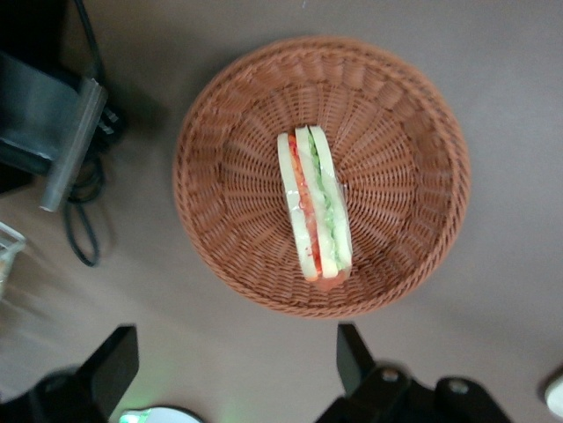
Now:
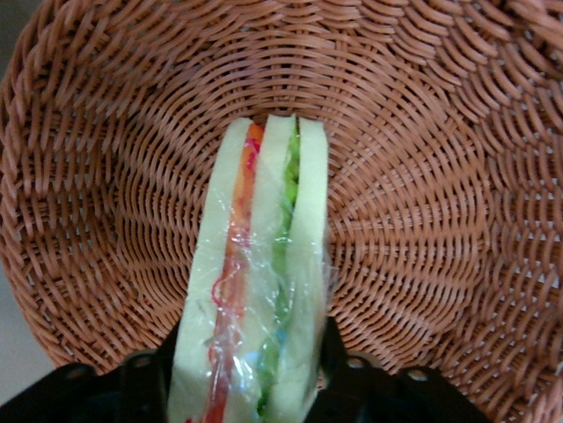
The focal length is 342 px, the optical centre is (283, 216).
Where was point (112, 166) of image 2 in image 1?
[219, 171]
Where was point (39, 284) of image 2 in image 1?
[200, 234]
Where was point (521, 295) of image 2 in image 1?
[430, 186]
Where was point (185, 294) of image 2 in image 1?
[267, 227]
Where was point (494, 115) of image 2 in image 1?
[396, 105]
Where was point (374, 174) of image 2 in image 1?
[349, 143]
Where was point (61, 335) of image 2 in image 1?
[215, 256]
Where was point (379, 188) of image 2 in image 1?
[352, 151]
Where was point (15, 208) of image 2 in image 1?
[187, 198]
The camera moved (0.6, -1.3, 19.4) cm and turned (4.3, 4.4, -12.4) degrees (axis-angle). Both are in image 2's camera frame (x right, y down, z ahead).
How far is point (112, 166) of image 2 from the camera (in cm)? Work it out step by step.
In image 1: (219, 171)
Lens distortion: small
With the camera's turn undone = (219, 171) rotated by (-4.3, -4.4, 12.4) degrees = (201, 181)
Parallax in x = 201 - 112 = 89 px
Pixels from centre = 201 - 283 = -82 px
Depth = (focal length · move right - pixels from centre · move ahead) / parallax = (342 · 0.6 - (-82) · 19.4) / 89 = (205.2 - (-1590.8)) / 89 = 1796 / 89 = 20.2 cm
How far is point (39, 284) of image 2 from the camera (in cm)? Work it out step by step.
In image 1: (200, 234)
Lens distortion: small
With the camera's turn undone = (200, 234) rotated by (-4.3, -4.4, 12.4) degrees = (167, 239)
Parallax in x = 167 - 39 = 128 px
Pixels from centre = 167 - 283 = -116 px
Depth = (focal length · move right - pixels from centre · move ahead) / parallax = (342 · 0.6 - (-116) · 19.4) / 128 = (205.2 - (-2250.4)) / 128 = 2455.6 / 128 = 19.2 cm
